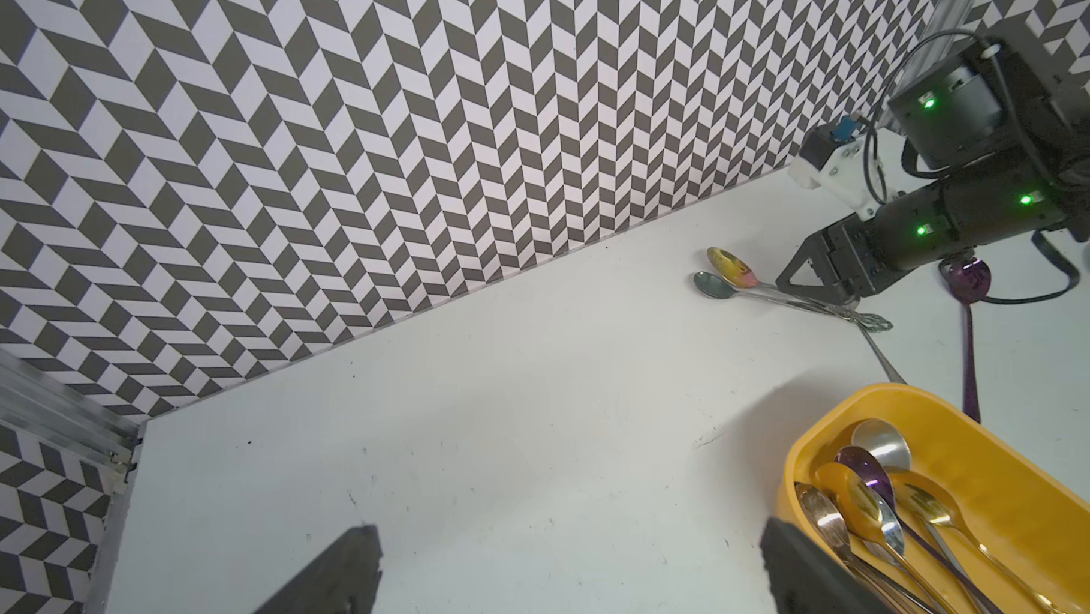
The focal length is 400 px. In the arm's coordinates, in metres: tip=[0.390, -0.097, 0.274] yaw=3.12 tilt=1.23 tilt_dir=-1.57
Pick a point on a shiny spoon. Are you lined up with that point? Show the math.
Shiny spoon: pixel (868, 515)
Going straight down, the gripper lands: below the image
Gap right in the image: about 0.227 m
Gap up in the image: about 0.068 m
Image right, in the arm's axes = (cos(yaw), sin(yaw)) = (cos(3.12), sin(3.12)) = (-1.000, 0.022)
Image up, in the arm's axes = (-sin(yaw), cos(yaw)) = (-0.022, -1.000)
Move = gap right * image right + gap up * image up = 0.227 * (-1.000, 0.022) + 0.068 * (-0.022, -1.000) = (-0.228, -0.063) m
Target = tip + move = (0.390, -0.097) + (-0.228, -0.063) = (0.162, -0.160) m
Distance to move = sqrt((-0.228)^2 + (-0.063)^2) = 0.237 m
Lined up (within 0.02 m)? 0.237 >= 0.02, so no
